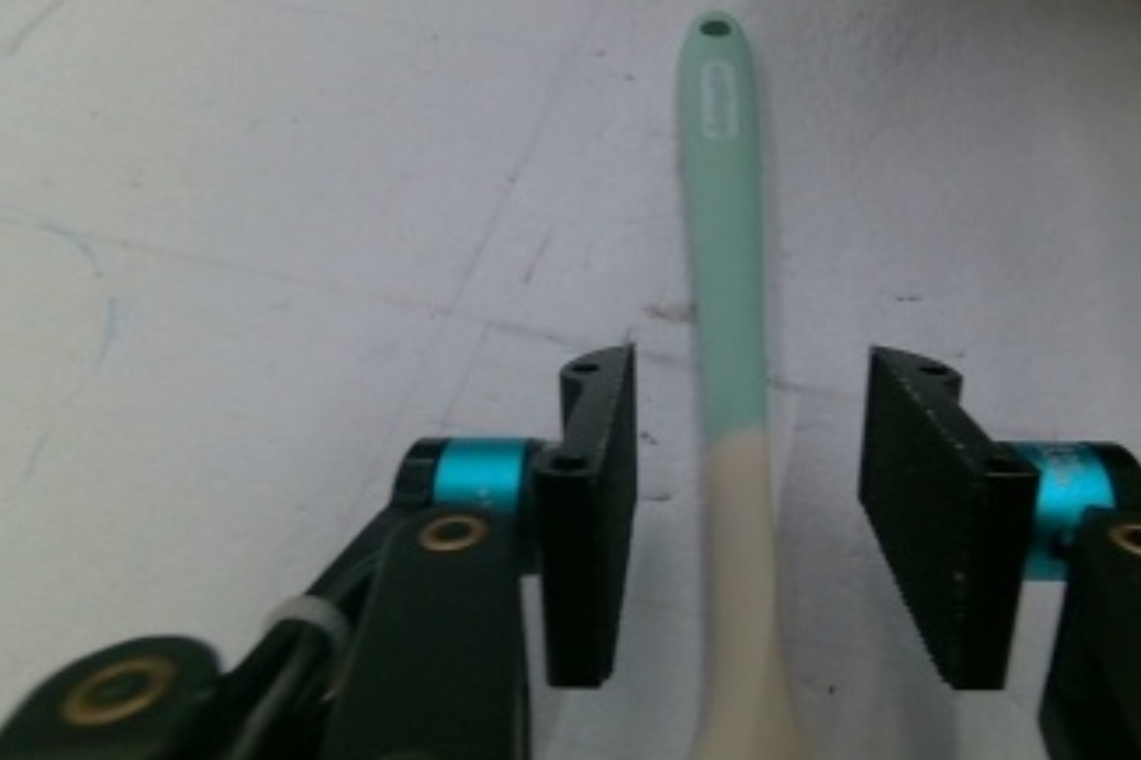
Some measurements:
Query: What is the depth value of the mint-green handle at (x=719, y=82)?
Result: 16 centimeters
